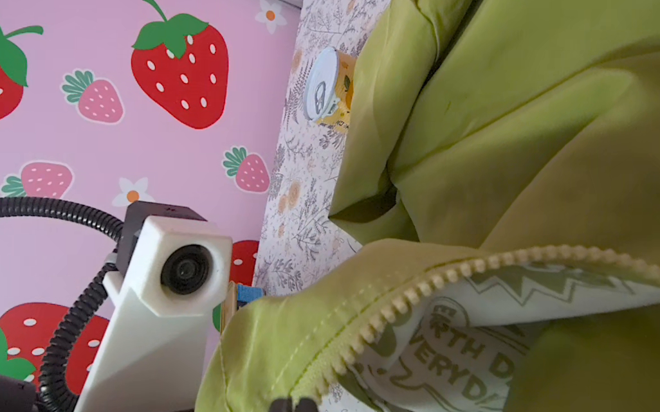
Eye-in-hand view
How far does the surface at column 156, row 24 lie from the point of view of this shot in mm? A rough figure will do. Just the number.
698
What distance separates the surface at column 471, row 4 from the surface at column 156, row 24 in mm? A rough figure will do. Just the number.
618
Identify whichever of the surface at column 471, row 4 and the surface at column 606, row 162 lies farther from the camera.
surface at column 471, row 4
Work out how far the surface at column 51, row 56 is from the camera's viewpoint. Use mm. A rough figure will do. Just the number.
624
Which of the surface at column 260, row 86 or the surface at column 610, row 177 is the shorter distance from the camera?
surface at column 610, row 177
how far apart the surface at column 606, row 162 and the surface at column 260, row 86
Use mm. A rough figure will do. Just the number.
683
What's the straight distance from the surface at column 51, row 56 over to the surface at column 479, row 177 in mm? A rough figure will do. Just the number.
673
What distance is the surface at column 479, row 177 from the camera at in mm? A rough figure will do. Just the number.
234
